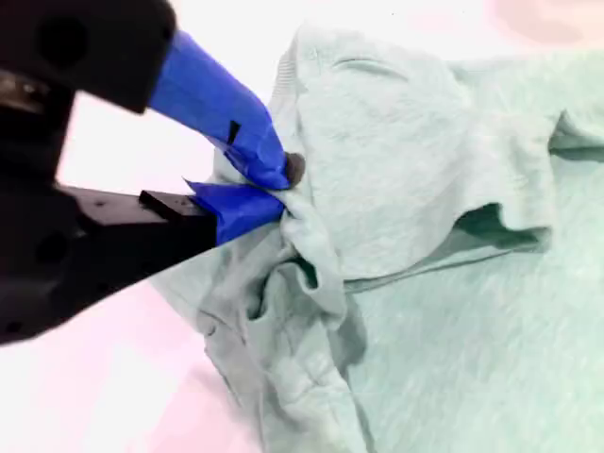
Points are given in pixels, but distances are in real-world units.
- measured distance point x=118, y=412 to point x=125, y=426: 0.8cm
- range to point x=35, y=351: 23.3cm
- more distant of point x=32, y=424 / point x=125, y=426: point x=32, y=424
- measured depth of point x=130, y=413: 17.3cm
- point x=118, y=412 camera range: 17.7cm
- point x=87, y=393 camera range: 19.4cm
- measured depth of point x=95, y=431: 18.1cm
